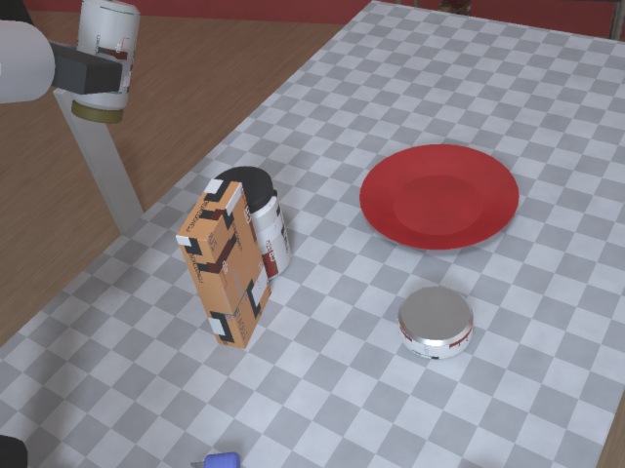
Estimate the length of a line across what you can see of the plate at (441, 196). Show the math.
True size: about 21.3 cm
Edge pixels: (359, 196), (519, 196)
Apparent size = 519 - 359 = 160 px
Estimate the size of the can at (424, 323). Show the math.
True size: about 8.1 cm
Edge pixels: (398, 323), (472, 323)
Apparent size = 472 - 398 = 74 px
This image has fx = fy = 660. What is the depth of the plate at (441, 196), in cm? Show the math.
Depth = focal length * true size / apparent size = 660 * 21.3 / 160 = 87.9 cm
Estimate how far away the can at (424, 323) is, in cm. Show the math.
Depth = focal length * true size / apparent size = 660 * 8.1 / 74 = 72.2 cm
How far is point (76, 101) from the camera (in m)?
0.730
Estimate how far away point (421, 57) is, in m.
1.202
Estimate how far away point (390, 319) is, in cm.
80.1
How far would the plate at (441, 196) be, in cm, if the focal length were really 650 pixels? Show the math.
Depth = focal length * true size / apparent size = 650 * 21.3 / 160 = 86.5 cm
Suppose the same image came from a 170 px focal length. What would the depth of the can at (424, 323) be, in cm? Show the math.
Depth = focal length * true size / apparent size = 170 * 8.1 / 74 = 18.6 cm
